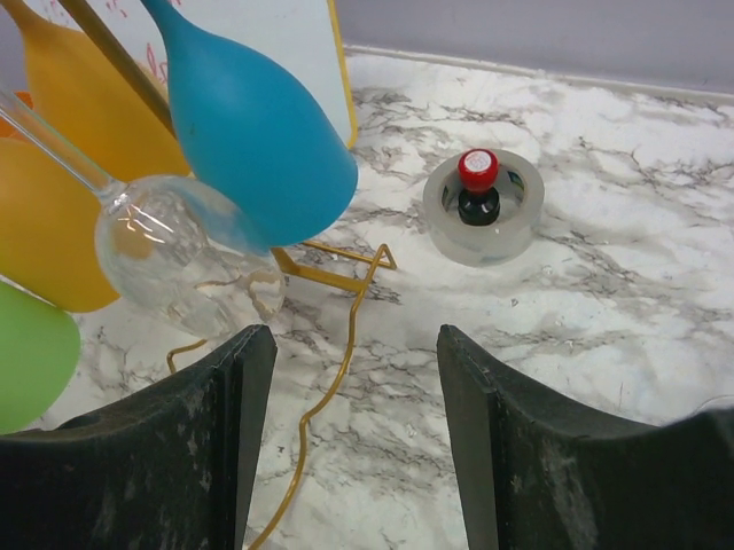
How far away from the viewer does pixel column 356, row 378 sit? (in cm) 40.4
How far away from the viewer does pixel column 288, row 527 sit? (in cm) 35.8
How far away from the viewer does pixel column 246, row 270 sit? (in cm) 22.5
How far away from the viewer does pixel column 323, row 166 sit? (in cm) 24.1
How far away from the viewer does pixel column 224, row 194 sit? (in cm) 22.3
